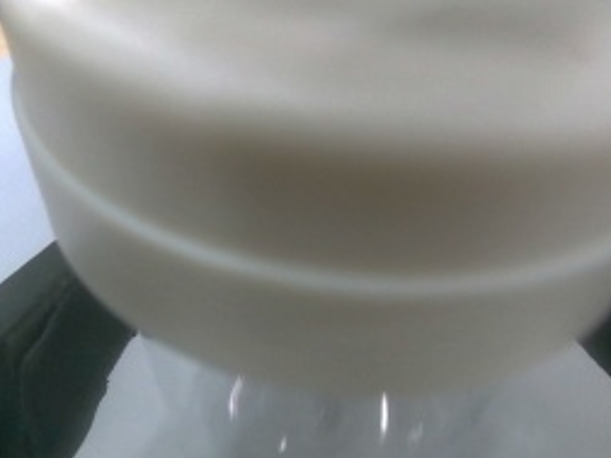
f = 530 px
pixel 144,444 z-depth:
13 centimeters.
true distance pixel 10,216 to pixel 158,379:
9 centimeters.
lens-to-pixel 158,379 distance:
14 centimeters.
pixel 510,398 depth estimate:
15 centimeters.
